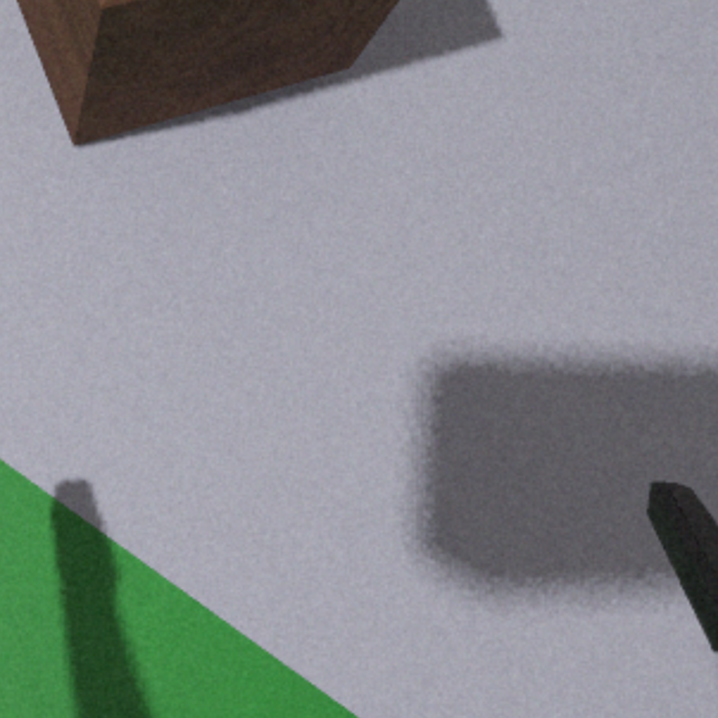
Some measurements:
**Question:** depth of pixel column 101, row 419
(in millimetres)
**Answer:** 165 millimetres from the camera.

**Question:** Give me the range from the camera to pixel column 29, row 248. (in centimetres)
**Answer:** I'd estimate 16.6 centimetres.

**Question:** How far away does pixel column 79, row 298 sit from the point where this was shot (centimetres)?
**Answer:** Approximately 16.7 centimetres.

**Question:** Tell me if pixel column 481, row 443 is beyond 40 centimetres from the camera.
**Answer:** No.

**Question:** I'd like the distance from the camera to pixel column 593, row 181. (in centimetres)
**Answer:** I'd say 19.9 centimetres.

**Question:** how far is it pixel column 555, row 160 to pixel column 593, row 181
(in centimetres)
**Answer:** approx 0.8 centimetres

